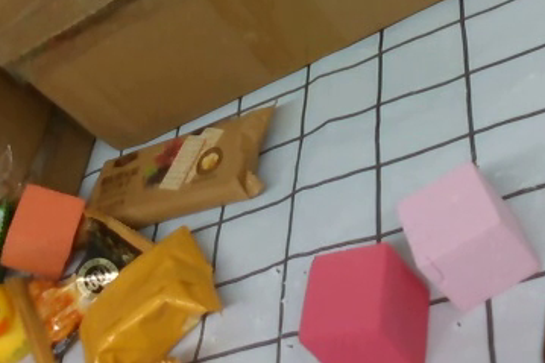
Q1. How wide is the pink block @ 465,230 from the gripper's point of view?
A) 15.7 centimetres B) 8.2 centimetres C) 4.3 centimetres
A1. C

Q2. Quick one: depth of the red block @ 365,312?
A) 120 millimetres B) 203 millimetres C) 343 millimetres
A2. C

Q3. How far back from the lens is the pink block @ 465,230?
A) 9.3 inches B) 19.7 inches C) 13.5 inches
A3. C

